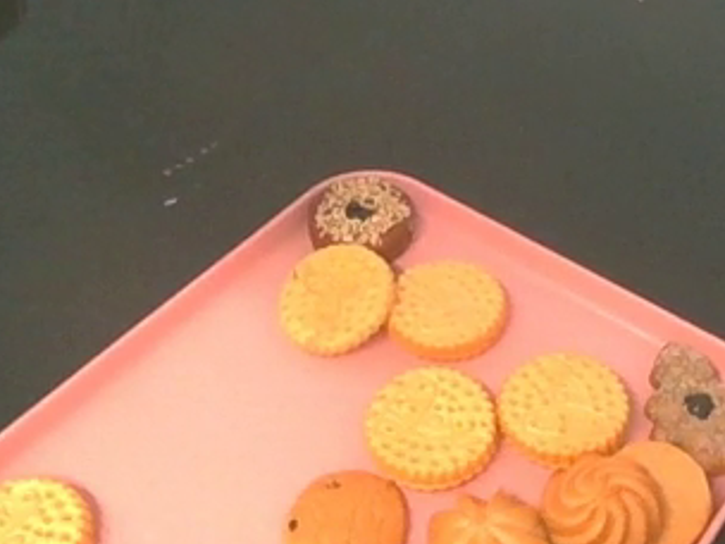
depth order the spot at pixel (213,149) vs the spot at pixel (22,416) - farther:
spot at pixel (213,149)
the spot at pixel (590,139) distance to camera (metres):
0.49
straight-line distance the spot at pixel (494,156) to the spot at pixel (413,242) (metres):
0.07
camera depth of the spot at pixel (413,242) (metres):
0.45
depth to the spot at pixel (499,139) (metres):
0.50
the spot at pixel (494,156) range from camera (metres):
0.49
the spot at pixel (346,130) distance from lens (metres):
0.51
